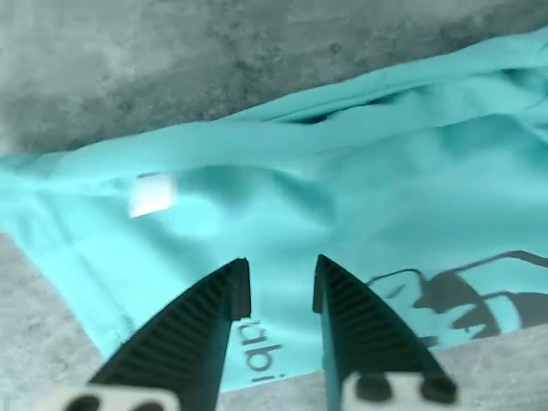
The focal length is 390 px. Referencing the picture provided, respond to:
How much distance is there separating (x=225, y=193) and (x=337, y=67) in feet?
0.186

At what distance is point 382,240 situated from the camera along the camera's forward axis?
149 millimetres

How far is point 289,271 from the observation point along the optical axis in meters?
0.154

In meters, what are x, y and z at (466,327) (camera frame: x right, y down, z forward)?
(0.088, 0.055, 0.178)

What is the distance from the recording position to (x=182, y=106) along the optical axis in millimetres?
134

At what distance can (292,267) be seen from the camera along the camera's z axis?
153mm

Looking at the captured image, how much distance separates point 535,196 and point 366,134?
71 millimetres

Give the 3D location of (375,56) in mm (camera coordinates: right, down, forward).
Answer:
(34, -50, 129)

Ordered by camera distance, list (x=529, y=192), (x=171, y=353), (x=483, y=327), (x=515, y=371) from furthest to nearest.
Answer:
(x=515, y=371) → (x=483, y=327) → (x=529, y=192) → (x=171, y=353)

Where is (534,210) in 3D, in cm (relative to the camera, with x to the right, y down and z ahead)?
(9.7, 0.1, 14.4)

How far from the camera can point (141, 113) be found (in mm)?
135

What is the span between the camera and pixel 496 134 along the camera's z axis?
0.129 meters

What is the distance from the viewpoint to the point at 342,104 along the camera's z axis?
0.396ft

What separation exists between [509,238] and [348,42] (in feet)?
0.317

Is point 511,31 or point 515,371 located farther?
point 515,371

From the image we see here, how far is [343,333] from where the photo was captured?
0.094 m

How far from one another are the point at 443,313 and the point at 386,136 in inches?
3.68

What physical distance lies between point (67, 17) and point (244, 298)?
102 mm

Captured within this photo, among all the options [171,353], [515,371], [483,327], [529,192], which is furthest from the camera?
[515,371]

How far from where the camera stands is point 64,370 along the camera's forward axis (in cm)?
19.9

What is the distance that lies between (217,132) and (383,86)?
0.172 feet

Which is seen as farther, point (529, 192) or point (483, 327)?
point (483, 327)

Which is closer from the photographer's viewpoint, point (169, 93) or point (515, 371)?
point (169, 93)
